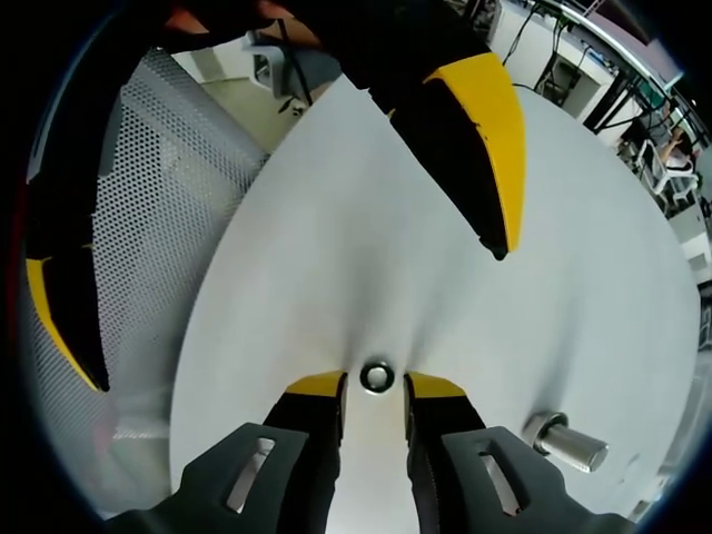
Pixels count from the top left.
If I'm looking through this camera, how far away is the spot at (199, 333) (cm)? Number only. 13.4
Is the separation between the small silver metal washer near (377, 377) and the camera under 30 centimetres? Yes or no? Yes
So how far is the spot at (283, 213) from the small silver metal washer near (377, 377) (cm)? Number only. 12.0
